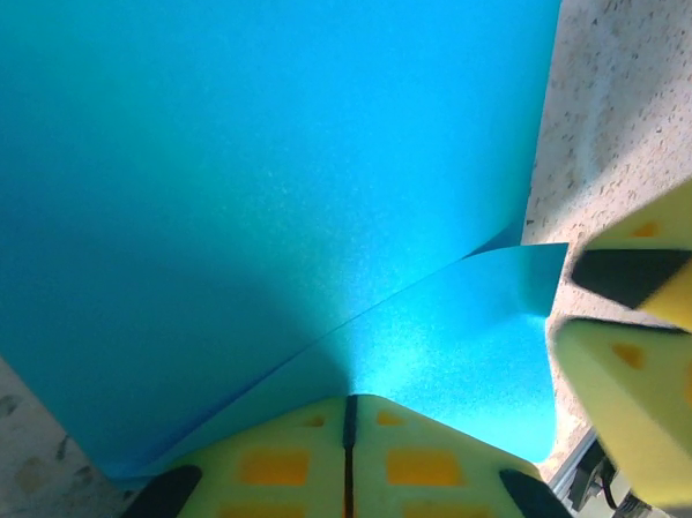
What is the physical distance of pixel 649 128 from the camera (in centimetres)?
15.5

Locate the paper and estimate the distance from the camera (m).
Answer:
[260,151], 0.058 m

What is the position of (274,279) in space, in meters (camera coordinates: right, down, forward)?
(-0.011, 0.003, 0.068)

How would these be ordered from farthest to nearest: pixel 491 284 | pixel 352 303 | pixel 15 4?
pixel 491 284 > pixel 352 303 > pixel 15 4

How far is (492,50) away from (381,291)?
0.048 metres

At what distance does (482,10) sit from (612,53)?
0.061 metres

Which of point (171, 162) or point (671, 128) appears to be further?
point (671, 128)

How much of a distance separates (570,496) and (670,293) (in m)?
0.333

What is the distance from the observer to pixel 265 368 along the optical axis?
73mm

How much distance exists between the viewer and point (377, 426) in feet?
0.248

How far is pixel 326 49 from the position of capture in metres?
0.058

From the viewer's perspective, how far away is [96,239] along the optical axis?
48 mm

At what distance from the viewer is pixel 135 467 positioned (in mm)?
64

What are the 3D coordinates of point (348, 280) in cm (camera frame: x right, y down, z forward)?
(0.0, 0.4, 7.8)

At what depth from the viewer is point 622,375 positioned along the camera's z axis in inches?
3.39

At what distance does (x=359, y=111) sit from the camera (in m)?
0.066

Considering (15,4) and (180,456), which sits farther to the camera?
(180,456)

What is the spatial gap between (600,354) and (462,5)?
2.78 inches
